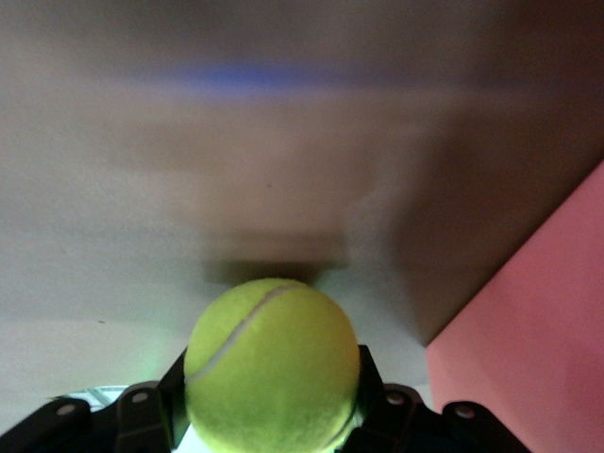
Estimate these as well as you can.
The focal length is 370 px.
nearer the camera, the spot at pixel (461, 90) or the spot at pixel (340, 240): the spot at pixel (461, 90)
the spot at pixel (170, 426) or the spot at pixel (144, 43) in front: the spot at pixel (144, 43)
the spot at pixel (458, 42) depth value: 77 millimeters
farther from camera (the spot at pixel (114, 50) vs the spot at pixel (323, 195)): the spot at pixel (323, 195)
